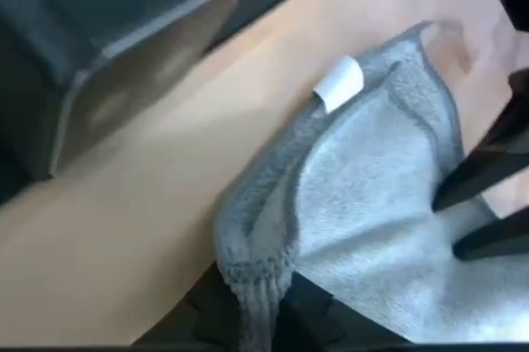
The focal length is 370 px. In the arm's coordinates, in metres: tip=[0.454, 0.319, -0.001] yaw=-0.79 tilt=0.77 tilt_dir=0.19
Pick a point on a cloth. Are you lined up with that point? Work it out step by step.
Cloth: pixel (326, 217)
Where the gripper would land if lowered vertically: (255, 269)
Gap right in the picture ≈ 0.030 m
Gap up in the picture ≈ 0.020 m
Picture right, in the arm's axes = (cos(yaw), sin(yaw)) = (cos(-0.79), sin(-0.79)) = (0.704, -0.710)
Picture up, in the arm's axes = (-sin(yaw), cos(yaw)) = (0.710, 0.704)
Move = gap right × picture right + gap up × picture up = 0.030 × (0.704, -0.710) + 0.020 × (0.710, 0.704) = (0.035, -0.007) m
Target = tip + move = (0.454, 0.319) + (0.035, -0.007) = (0.489, 0.312) m
Distance to move = √(0.035² + (-0.007)²) = 0.036 m
Lined up (within 0.02 m)? 0.036 ≥ 0.02, so no
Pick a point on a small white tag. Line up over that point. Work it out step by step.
Small white tag: pixel (339, 87)
Where the gripper would land if lowered vertically: (255, 269)
Gap right in the picture ≈ 0.038 m
Gap up in the picture ≈ 0.071 m
Picture right, in the arm's axes = (cos(yaw), sin(yaw)) = (cos(-0.79), sin(-0.79)) = (0.704, -0.710)
Picture up, in the arm's axes = (-sin(yaw), cos(yaw)) = (0.710, 0.704)
Move = gap right × picture right + gap up × picture up = 0.038 × (0.704, -0.710) + 0.071 × (0.710, 0.704) = (0.077, 0.023) m
Target = tip + move = (0.454, 0.319) + (0.077, 0.023) = (0.531, 0.342) m
Distance to move = √(0.077² + 0.023²) = 0.080 m
Lined up already (within 0.02 m)? 0.080 ≥ 0.02, so no
